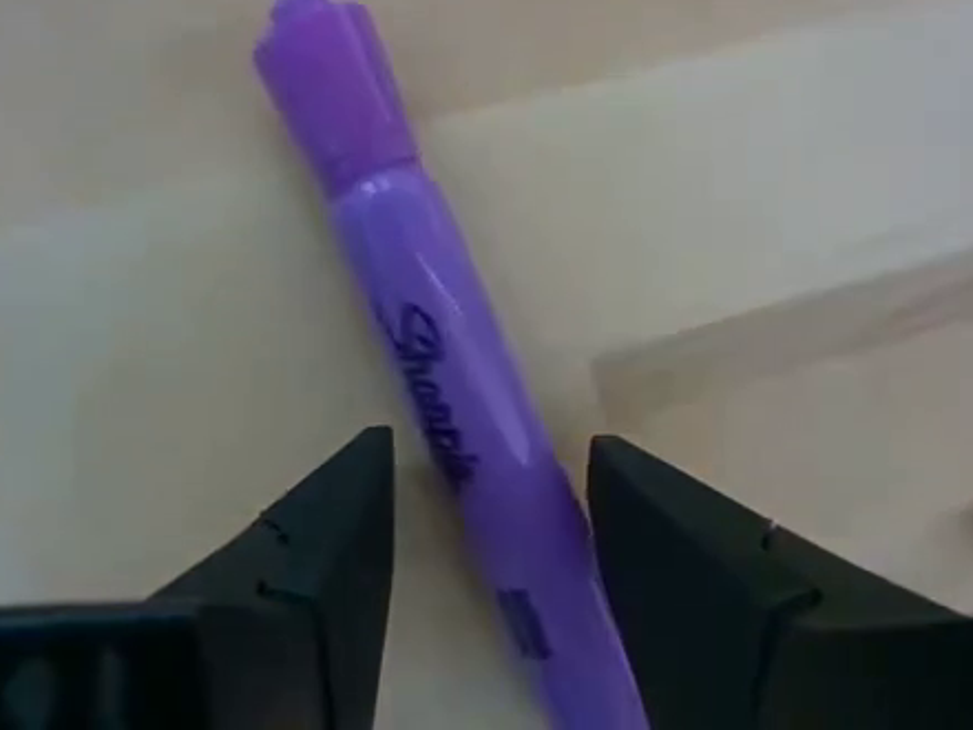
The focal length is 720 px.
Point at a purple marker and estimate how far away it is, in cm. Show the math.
Pixel: (425, 408)
Opposite edges: (405, 388), (505, 343)
Size in the image = √((505 - 405)² + (388 - 343)²) = 110 px
Physical size ≈ 1.5 cm
Depth = focal length × physical size / size in the image = 720 × 1.5 / 110 = 9.8 cm
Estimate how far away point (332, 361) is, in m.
0.111
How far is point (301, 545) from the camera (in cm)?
6.9
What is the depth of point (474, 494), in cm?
10.1
